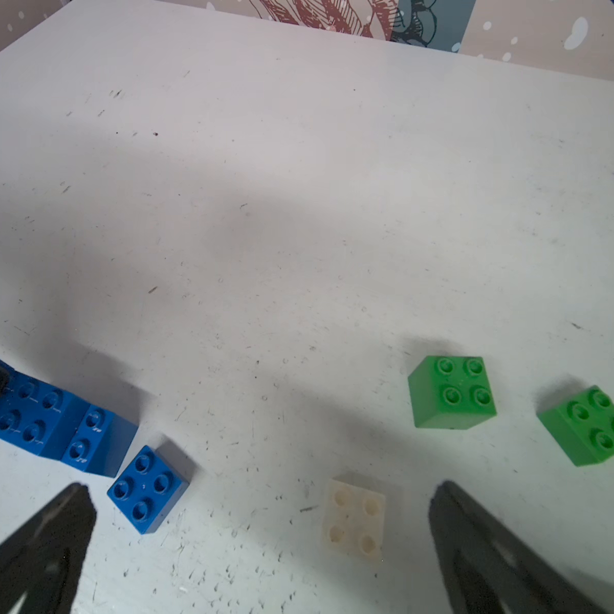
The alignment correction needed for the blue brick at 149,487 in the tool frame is 6.5 cm to the left and 8.9 cm down.
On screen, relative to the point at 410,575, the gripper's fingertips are higher.
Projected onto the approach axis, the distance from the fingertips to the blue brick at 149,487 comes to 7.0 cm.
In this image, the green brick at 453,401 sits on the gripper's right.
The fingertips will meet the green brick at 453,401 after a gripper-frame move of 10.5 cm to the right, 4.4 cm down and 8.7 cm forward.
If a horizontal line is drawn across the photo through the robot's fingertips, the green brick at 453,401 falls above it.
